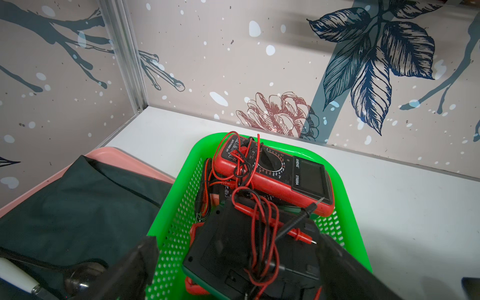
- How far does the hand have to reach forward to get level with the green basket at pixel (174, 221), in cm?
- 8.9 cm
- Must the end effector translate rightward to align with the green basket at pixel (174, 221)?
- nope
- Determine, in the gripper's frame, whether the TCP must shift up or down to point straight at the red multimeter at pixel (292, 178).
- down
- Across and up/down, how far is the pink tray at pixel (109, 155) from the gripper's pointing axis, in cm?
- left 29.2 cm, then down 10.3 cm
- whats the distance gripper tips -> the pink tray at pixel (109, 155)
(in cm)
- 41.2 cm
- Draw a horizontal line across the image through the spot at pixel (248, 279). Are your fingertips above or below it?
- above
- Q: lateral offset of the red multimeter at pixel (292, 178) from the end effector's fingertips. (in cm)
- right 8.5 cm
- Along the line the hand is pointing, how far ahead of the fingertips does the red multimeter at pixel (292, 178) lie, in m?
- 0.146 m
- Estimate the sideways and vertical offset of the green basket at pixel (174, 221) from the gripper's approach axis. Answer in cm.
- left 8.0 cm, then down 8.8 cm
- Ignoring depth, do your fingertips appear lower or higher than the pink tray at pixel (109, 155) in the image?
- lower
